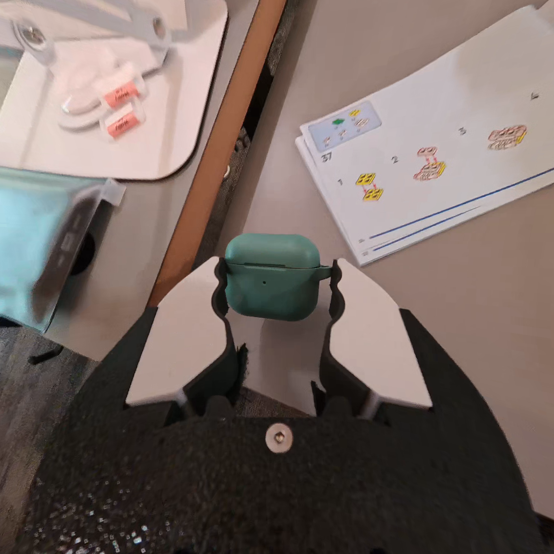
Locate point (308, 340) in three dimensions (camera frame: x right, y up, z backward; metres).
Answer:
(0.024, -0.047, -0.173)

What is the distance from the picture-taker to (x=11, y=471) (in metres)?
1.02

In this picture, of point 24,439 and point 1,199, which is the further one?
point 24,439

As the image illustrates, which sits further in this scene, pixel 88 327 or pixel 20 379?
pixel 20 379

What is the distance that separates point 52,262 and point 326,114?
24.2 centimetres

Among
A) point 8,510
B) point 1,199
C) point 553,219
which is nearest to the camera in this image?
point 553,219

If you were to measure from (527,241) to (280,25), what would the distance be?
29.5cm

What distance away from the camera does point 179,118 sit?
0.561 feet

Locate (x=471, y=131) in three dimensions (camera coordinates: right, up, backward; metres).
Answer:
(0.146, 0.109, -0.174)

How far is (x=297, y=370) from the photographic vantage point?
171 mm

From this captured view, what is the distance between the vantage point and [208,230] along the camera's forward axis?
0.687 feet

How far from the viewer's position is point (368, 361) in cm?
7.0

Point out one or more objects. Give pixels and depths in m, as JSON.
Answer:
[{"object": "teal earbud case", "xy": [271, 278], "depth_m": 0.130}, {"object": "instruction booklet", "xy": [434, 168], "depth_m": 0.176}]

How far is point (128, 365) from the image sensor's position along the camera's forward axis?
0.07 meters

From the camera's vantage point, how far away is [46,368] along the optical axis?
108.2 centimetres

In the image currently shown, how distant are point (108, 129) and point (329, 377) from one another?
9.14 inches

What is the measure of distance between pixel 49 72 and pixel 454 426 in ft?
1.23

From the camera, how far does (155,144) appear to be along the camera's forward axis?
0.17m
